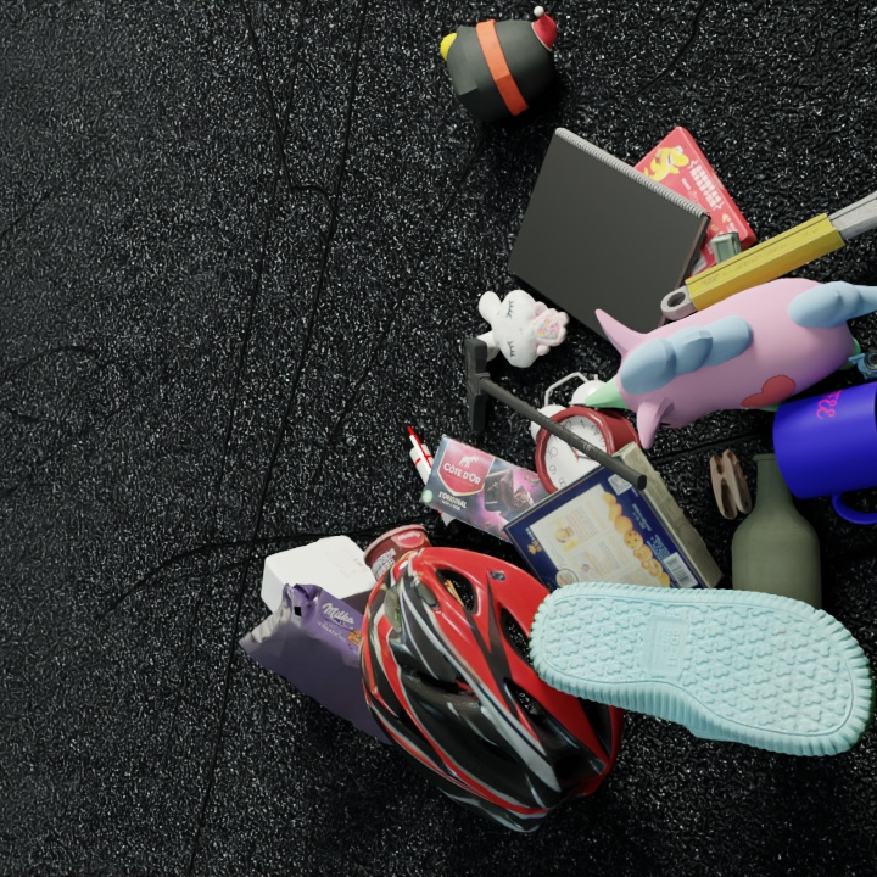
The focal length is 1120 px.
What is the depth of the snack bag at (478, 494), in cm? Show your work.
Edges: (414, 445), (544, 499)
Physical span across the line of sight ≈ 14.0 cm
Span in pixels = √((544 - 414)² + (499 - 445)²) = 141 px
Distance from the camera = focal length · physical span / span in pixels = 1120 · 14.0 / 141 = 111.2 cm
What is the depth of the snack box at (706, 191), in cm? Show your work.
Edges: (678, 126), (744, 247)
Physical span across the line of sight ≈ 12.5 cm
Span in pixels = √((744 - 678)² + (247 - 126)²) = 138 px
Distance from the camera = focal length · physical span / span in pixels = 1120 · 12.5 / 138 = 101.4 cm
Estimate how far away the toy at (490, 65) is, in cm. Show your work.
Edges: (440, 54), (555, 23)
Physical span across the line of sight ≈ 11.8 cm
Span in pixels = √((555 - 440)² + (54 - 23)²) = 119 px
Distance from the camera = focal length · physical span / span in pixels = 1120 · 11.8 / 119 = 111.1 cm
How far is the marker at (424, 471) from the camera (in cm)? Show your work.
Edges: (406, 427), (453, 521)
Physical span across the line of sight ≈ 11.0 cm
Span in pixels = √((453 - 406)² + (521 - 427)²) = 105 px
Distance from the camera = focal length · physical span / span in pixels = 1120 · 11.0 / 105 = 117.3 cm
